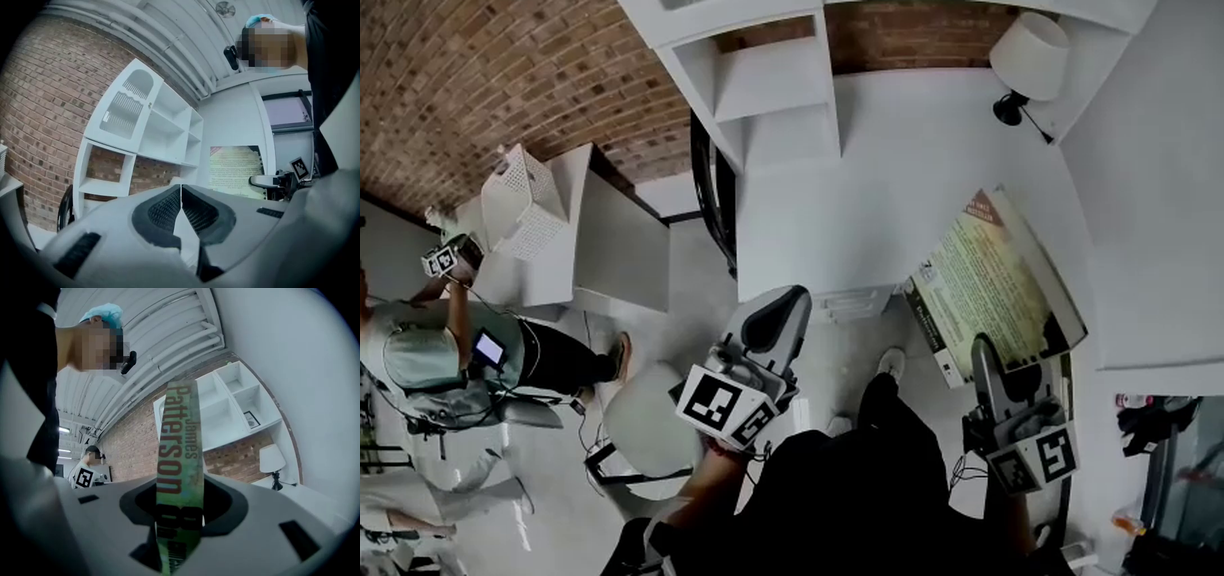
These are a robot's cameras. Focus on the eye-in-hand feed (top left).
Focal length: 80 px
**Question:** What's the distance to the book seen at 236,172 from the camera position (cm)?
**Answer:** 22.0 centimetres

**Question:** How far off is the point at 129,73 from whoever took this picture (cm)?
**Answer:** 42.4 centimetres

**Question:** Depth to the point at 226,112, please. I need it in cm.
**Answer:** 125.7 centimetres

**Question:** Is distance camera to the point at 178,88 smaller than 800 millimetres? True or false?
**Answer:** False

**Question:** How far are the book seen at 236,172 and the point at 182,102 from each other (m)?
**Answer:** 0.858 metres

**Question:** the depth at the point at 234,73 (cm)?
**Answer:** 117.9 centimetres

